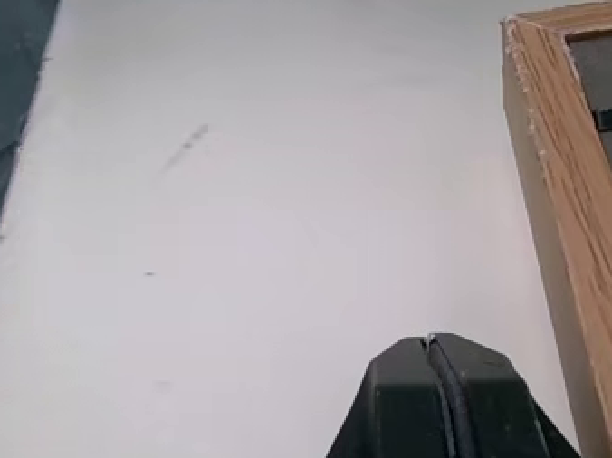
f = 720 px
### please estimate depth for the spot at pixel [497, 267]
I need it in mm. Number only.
130

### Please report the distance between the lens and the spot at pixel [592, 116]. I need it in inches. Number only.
5.2

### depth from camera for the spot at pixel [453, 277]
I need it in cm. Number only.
12.9

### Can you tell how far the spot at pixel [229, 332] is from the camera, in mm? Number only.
131

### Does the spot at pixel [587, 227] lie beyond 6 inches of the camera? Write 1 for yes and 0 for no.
0

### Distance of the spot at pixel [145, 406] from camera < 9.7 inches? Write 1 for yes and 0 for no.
1

